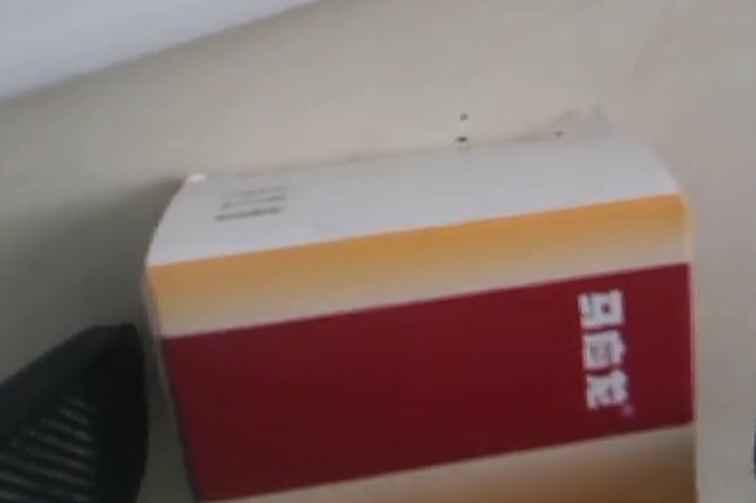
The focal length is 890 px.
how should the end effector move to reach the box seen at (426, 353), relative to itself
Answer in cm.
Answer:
0 cm left, 2 cm up and 2 cm back in the gripper frame.
